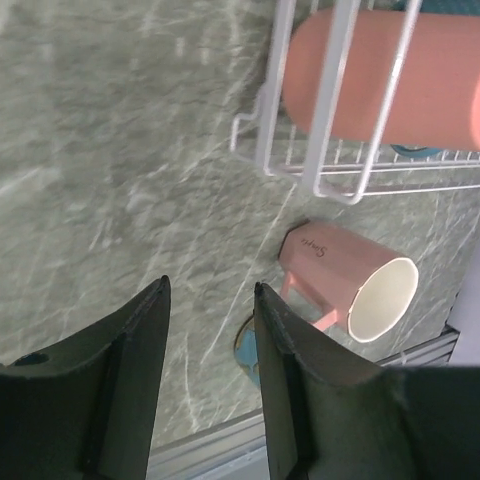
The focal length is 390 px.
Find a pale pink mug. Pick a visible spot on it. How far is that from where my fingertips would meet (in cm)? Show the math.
Where the fingertips would meet: at (212, 289), depth ≈ 14.9 cm
Pale pink mug: at (339, 285), depth ≈ 31.8 cm
Ahead = object depth − fingertip depth = 31.8 − 14.9 = 16.9 cm
Right of the fingertips ≈ 9.7 cm
Down from the fingertips ≈ 1.7 cm
Total distance = √(ahead² + right² + down²) = √(16.9² + 9.7² + 1.7²) = 19.6 cm
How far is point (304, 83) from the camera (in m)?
0.248
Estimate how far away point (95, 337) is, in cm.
8.9
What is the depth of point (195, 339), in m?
0.391
